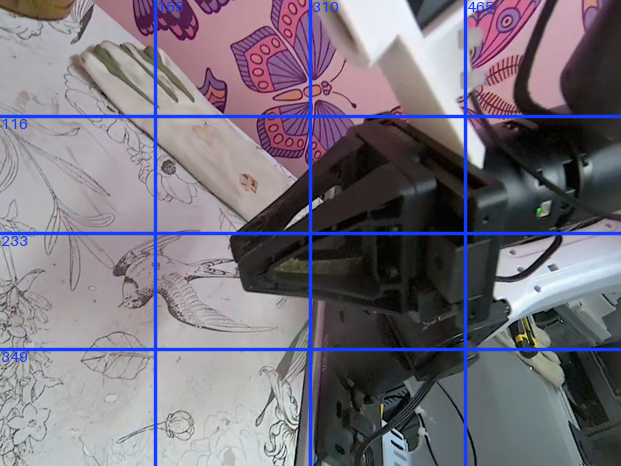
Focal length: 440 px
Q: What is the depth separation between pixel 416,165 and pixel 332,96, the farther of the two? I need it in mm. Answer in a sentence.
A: It's 414 mm farther away.
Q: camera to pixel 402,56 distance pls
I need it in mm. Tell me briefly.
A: About 175 mm from the camera.
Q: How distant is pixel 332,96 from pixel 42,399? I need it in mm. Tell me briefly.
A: Around 490 mm.
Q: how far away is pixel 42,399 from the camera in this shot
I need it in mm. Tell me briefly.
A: Roughly 230 mm.
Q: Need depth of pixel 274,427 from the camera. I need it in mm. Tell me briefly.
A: Around 334 mm.
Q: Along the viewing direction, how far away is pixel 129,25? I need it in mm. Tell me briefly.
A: Somewhere near 580 mm.
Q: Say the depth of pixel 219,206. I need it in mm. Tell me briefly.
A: Looks like 459 mm.
